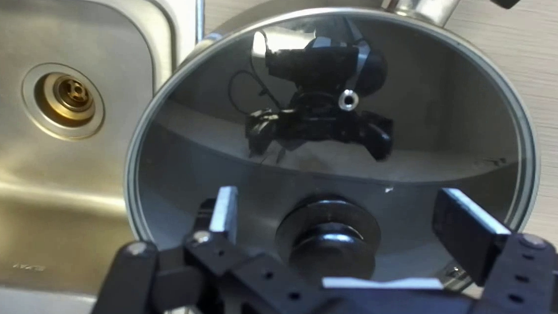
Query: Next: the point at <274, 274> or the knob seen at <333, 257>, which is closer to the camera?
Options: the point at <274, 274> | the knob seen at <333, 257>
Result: the point at <274, 274>
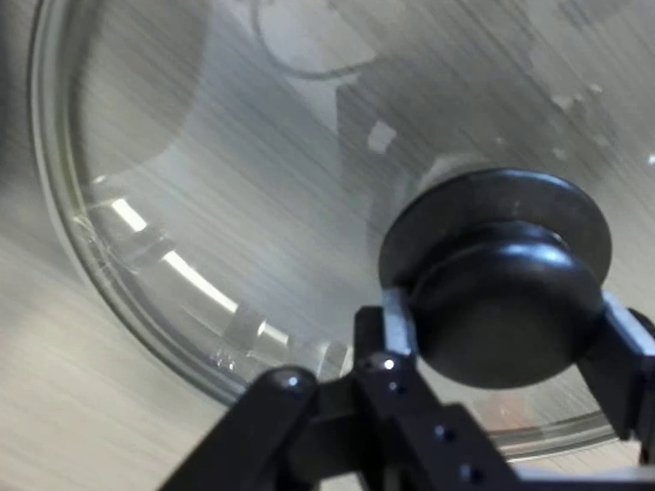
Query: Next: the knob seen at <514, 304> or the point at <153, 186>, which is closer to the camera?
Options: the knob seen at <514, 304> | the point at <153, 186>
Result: the knob seen at <514, 304>
